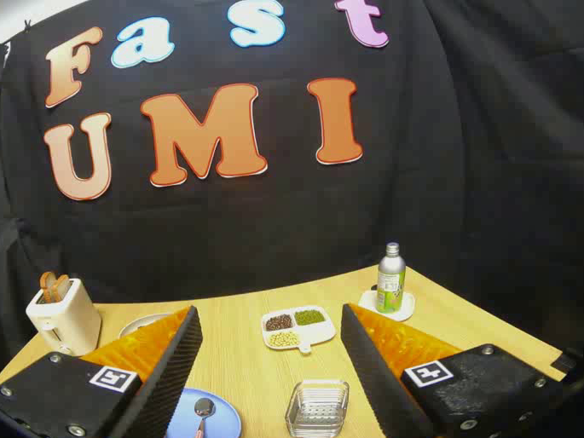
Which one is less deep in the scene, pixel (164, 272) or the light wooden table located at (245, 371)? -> Closer: the light wooden table located at (245, 371)
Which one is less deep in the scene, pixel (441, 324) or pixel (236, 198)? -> Closer: pixel (441, 324)
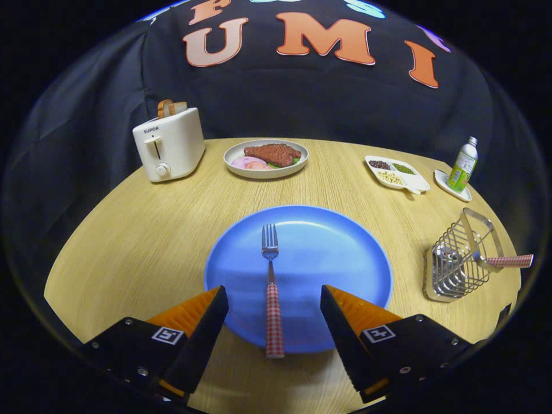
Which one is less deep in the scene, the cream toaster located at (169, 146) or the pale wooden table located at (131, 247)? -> Closer: the pale wooden table
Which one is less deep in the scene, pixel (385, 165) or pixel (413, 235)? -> Closer: pixel (413, 235)
